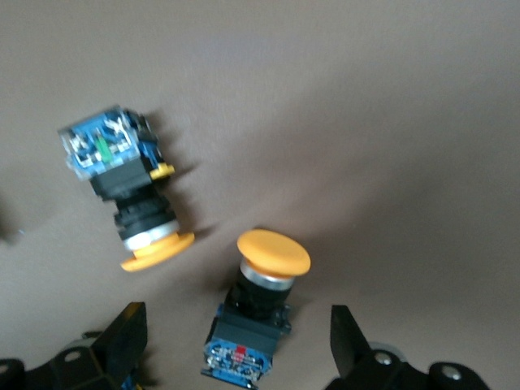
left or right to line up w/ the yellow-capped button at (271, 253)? right
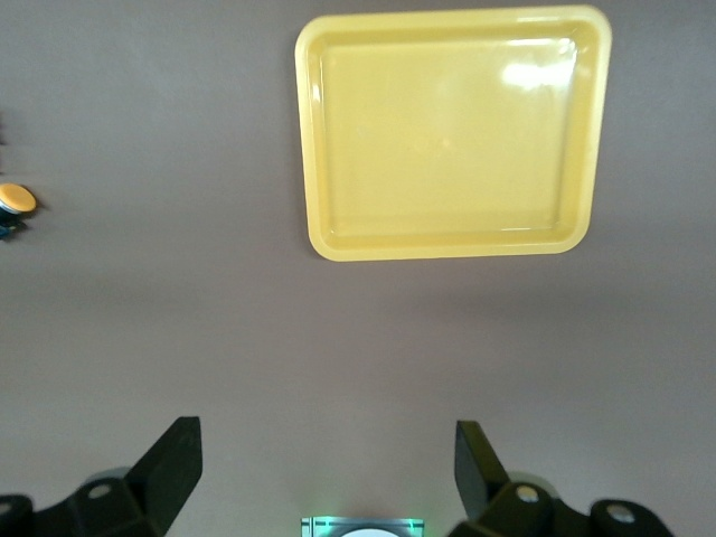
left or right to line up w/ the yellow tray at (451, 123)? right
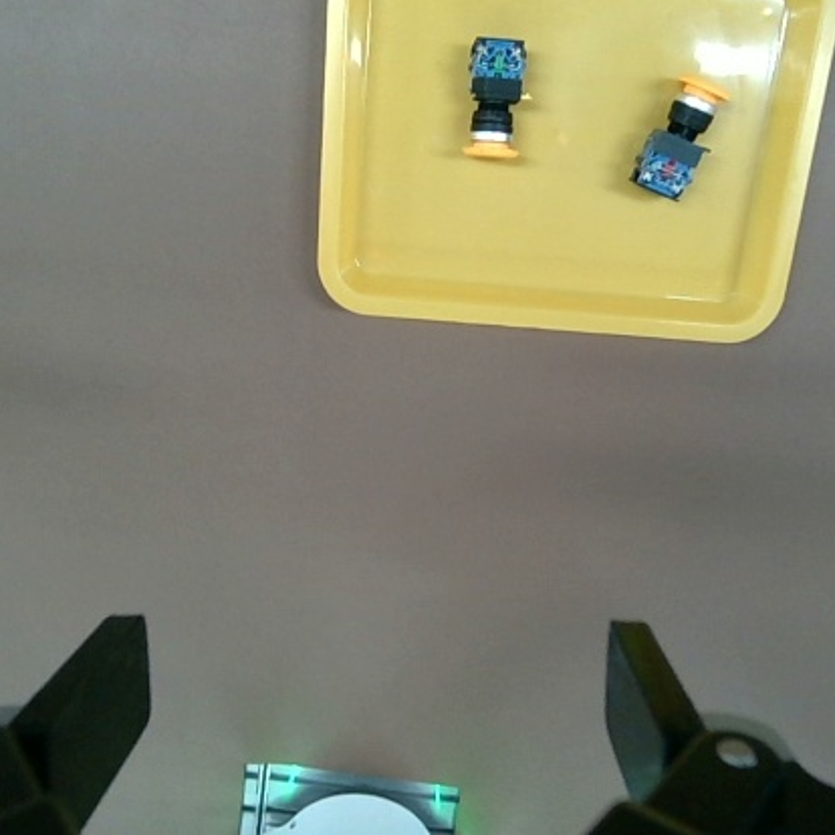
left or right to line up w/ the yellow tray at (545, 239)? right
